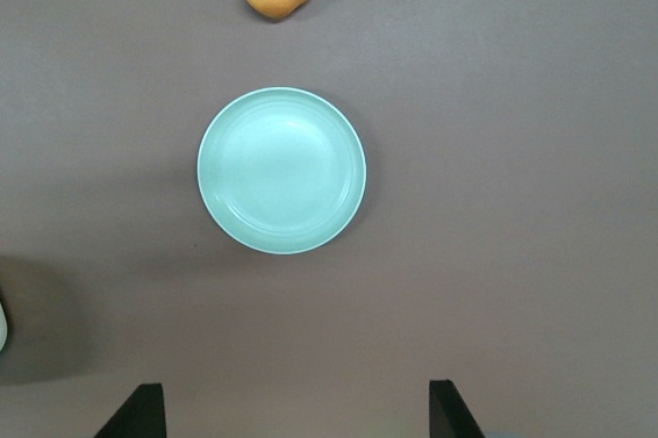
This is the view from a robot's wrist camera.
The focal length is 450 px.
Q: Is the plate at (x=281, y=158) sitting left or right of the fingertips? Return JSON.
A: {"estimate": "left"}
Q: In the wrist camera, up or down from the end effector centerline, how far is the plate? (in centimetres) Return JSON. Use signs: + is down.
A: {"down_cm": -8}
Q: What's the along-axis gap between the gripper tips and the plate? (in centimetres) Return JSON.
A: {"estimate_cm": 39}
